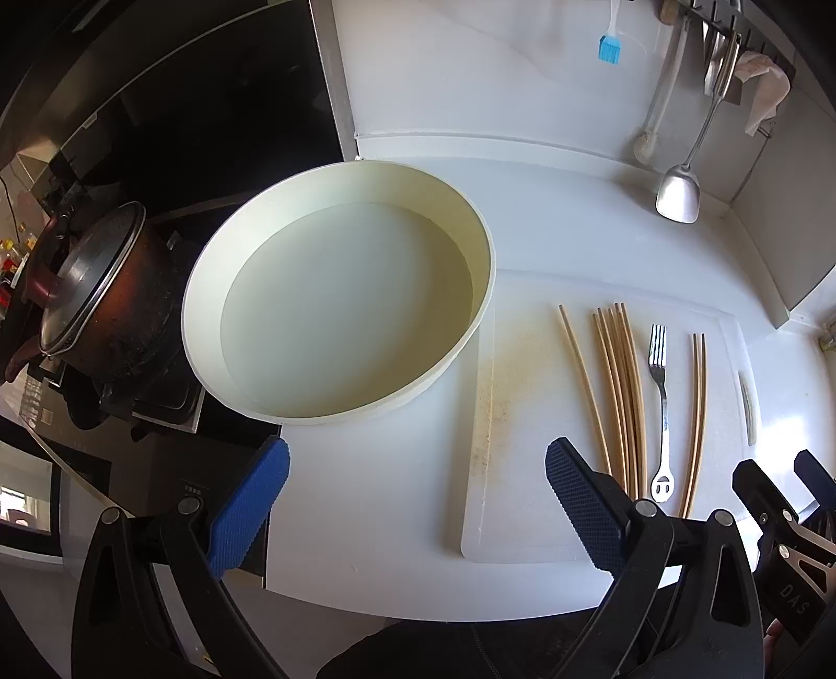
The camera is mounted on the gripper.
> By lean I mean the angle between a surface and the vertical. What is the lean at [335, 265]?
88 degrees
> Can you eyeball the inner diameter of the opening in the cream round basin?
27.8 cm
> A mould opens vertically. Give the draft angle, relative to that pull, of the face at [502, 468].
89 degrees
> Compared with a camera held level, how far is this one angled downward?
62 degrees
